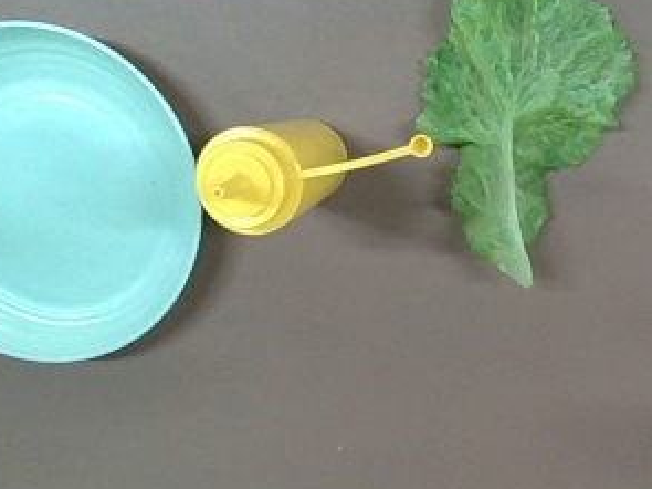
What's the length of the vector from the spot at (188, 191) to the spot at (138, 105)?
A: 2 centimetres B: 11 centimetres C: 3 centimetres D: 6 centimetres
D

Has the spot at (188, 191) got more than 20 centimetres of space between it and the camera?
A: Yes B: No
A

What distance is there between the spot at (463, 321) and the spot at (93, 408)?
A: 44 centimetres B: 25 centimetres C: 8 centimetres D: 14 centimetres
B

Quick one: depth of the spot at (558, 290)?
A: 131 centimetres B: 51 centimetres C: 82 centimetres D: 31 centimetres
B

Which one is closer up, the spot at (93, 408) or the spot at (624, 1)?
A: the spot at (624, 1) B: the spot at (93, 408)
A

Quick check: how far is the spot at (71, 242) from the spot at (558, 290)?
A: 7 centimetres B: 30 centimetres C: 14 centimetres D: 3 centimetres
B

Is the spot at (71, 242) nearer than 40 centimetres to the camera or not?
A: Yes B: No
B

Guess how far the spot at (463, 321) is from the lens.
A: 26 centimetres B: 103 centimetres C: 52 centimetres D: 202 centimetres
C

